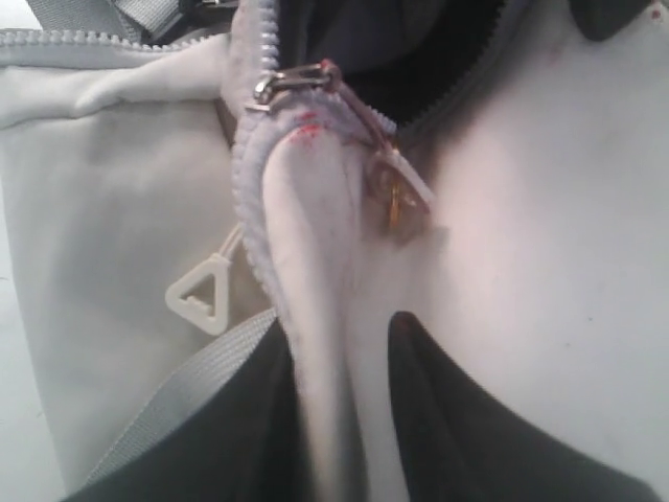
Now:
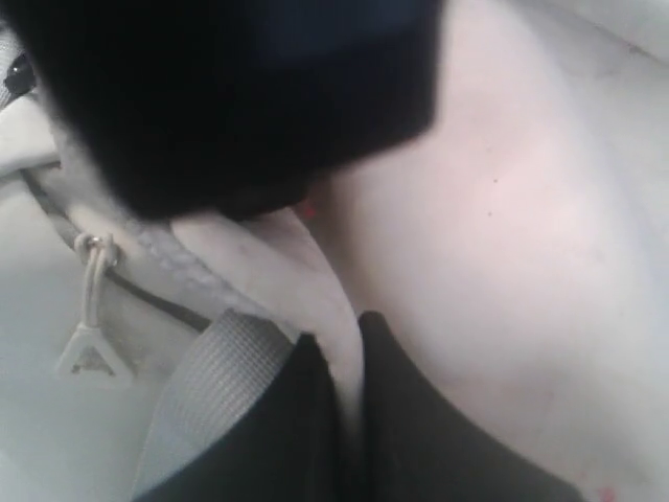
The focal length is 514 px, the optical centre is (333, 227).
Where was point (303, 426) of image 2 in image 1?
on the gripper
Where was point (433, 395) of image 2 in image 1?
on the gripper
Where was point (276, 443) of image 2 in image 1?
on the gripper
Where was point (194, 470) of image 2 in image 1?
on the gripper
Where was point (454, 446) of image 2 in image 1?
on the gripper
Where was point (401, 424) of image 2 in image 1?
on the gripper
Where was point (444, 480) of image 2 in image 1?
on the gripper
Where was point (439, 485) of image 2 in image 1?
on the gripper
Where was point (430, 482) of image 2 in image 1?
on the gripper
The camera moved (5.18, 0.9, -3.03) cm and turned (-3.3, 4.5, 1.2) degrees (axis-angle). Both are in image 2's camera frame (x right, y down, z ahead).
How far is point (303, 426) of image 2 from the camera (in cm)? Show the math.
Match in image 1: it moves with the camera, so can't triangulate
Estimated depth ≈ 7.6 cm
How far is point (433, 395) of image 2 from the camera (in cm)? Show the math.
Match in image 1: it moves with the camera, so can't triangulate
Estimated depth ≈ 8.2 cm
